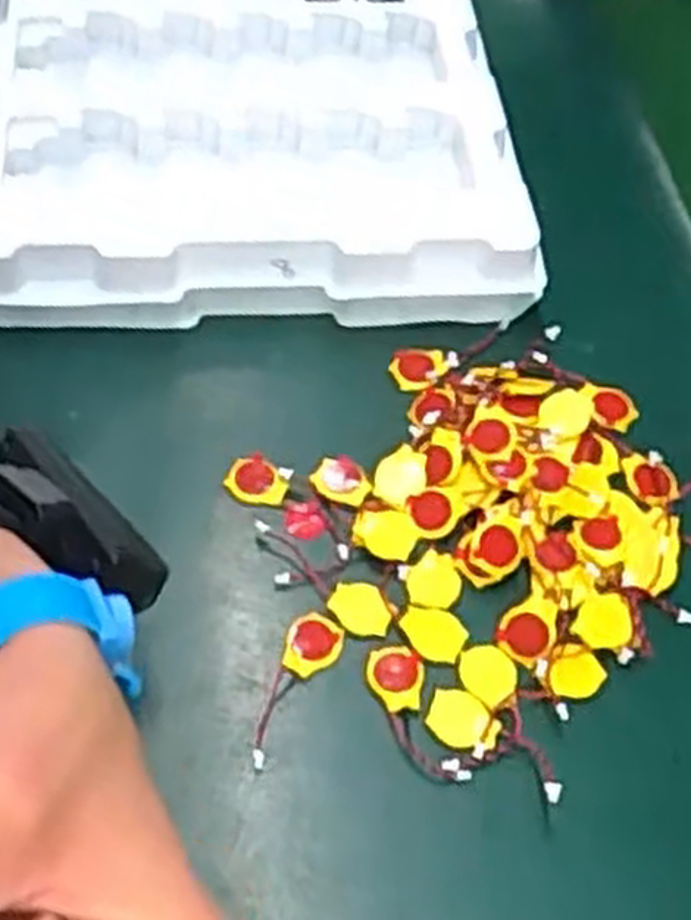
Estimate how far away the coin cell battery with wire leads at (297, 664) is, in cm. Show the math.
Opposite edges: (342, 629), (251, 765)
Real size ≈ 5.8 cm
Size in the image = sqrt((342 - 251)^2 + (765 - 629)^2) = 164 px
Focal length ≈ 1150 px
Depth = focal length * real size / size in the image = 1150 * 5.8 / 164 = 40.7 cm
